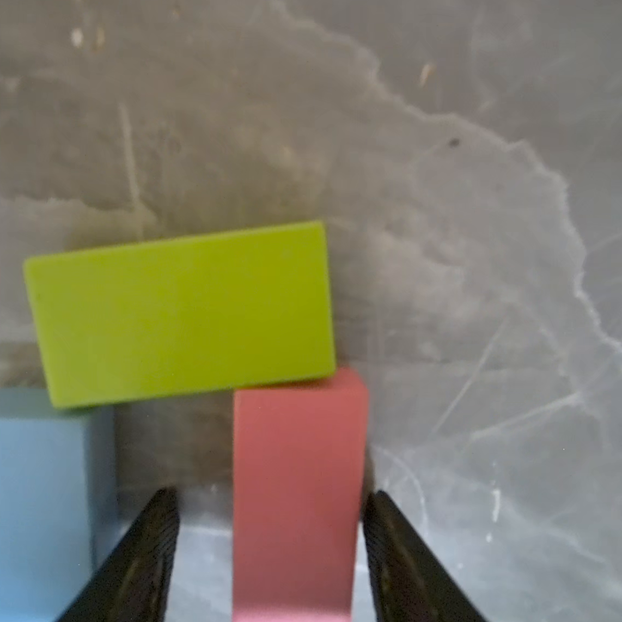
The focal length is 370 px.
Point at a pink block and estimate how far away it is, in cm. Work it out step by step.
Location: (297, 486)
Endpoints: (233, 504), (361, 505)
Span in the image = √((361 − 233)² + (505 − 504)²) = 128 px
Physical span ≈ 2.9 cm
Depth = focal length × physical span / span in the image = 370 × 2.9 / 128 = 8.4 cm
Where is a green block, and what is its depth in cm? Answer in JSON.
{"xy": [181, 312], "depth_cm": 7.5}
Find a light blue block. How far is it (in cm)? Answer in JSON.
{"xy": [29, 497], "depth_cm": 8.1}
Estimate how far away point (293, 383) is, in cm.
7.9
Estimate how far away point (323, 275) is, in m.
0.074
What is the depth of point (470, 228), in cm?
8.7
